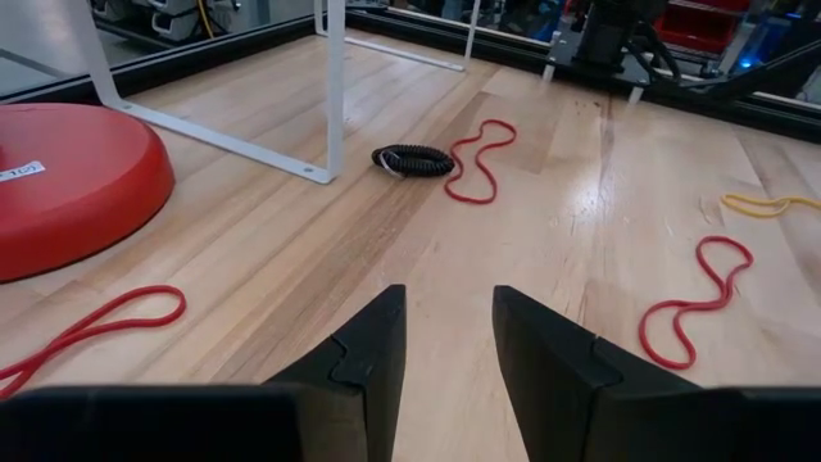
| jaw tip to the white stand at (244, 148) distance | 9.8 inches |
